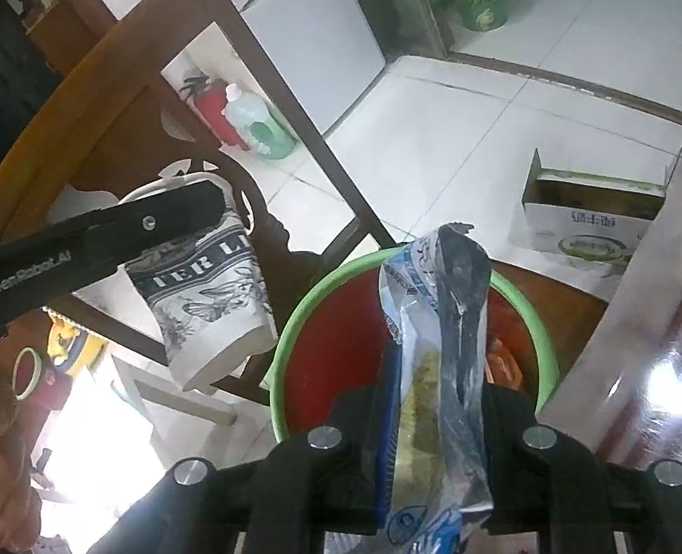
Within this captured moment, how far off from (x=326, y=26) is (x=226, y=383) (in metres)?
1.284

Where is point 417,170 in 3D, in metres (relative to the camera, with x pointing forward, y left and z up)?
(1.313, -0.234, 0.334)

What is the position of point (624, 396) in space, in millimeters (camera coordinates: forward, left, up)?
(185, -145, -67)

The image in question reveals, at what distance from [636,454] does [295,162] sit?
1.574 metres

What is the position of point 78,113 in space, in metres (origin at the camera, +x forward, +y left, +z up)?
(0.380, 0.294, 0.164)

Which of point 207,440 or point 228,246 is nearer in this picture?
point 228,246

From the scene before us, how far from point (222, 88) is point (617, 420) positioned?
1.676 metres

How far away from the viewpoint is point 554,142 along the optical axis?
1119mm

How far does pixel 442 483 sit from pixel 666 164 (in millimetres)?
1257

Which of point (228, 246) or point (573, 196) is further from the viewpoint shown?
point (573, 196)

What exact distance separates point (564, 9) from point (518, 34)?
27.7 centimetres

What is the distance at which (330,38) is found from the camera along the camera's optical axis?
4.579 ft

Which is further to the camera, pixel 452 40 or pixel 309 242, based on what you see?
pixel 452 40

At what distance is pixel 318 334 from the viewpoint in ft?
1.362

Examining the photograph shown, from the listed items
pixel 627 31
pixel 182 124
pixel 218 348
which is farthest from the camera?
pixel 627 31

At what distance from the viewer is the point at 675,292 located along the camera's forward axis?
19.2cm

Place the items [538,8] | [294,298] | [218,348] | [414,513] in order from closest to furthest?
[414,513]
[218,348]
[294,298]
[538,8]

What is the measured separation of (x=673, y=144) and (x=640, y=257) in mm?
1089

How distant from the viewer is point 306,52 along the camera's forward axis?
1.364m

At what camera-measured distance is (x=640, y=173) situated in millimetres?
944

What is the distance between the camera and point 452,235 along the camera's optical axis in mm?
112

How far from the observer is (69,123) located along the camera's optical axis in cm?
37.8

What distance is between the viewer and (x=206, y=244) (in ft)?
0.549
